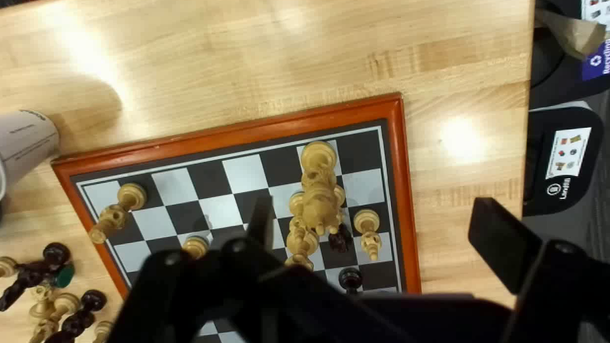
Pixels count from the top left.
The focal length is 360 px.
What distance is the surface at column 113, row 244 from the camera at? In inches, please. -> Depth: 16.6 inches.
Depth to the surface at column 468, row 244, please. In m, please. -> 0.427 meters or so.
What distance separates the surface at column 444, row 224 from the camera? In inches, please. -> Looks like 16.4 inches.
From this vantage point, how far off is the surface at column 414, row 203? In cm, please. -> Roughly 40.7 centimeters from the viewpoint.
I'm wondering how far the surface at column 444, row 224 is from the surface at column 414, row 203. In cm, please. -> ~4.6 centimeters
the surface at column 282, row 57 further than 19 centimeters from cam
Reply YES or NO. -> YES
